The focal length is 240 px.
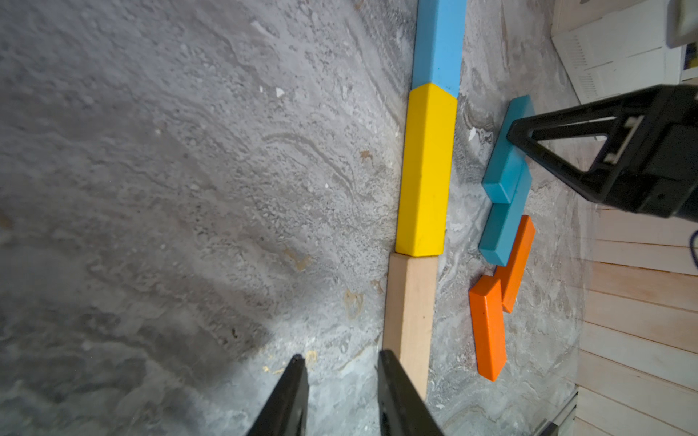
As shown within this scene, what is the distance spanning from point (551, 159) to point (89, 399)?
262 millimetres

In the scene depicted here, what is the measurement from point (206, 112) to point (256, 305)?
0.070 m

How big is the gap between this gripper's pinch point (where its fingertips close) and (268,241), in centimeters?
5.3

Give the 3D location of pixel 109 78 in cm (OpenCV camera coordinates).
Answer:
(-6.7, -3.9, 7.0)

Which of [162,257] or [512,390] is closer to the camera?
[162,257]

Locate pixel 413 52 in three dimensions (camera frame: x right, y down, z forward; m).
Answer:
(0.041, -0.093, 0.143)

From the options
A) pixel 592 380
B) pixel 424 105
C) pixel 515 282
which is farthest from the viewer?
pixel 592 380

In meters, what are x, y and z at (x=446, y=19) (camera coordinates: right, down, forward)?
(0.057, -0.105, 0.134)

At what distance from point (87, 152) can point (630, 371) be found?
2.789ft

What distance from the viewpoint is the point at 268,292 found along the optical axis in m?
0.102

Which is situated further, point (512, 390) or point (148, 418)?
point (512, 390)

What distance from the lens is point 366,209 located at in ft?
0.429

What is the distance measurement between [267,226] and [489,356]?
8.74 inches

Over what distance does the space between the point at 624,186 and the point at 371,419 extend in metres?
0.206

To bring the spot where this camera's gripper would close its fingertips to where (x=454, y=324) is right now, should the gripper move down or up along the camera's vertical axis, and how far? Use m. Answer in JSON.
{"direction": "down", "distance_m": 0.026}

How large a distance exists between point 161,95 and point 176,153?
0.017 m

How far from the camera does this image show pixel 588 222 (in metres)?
0.466

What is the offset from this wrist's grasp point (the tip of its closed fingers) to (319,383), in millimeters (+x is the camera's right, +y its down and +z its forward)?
(-12, 24, 27)

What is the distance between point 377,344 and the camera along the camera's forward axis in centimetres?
14.4

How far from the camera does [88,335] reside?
0.233 feet

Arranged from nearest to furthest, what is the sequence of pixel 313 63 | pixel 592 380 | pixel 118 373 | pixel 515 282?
pixel 118 373
pixel 313 63
pixel 515 282
pixel 592 380

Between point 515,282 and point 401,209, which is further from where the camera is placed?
point 515,282

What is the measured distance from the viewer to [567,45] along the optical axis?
275mm

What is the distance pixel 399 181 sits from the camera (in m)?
0.144

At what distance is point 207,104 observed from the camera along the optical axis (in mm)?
84

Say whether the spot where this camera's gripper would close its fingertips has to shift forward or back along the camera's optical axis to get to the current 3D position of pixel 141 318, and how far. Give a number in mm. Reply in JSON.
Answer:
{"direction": "back", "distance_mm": 17}

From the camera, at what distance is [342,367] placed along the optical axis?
13.0 centimetres
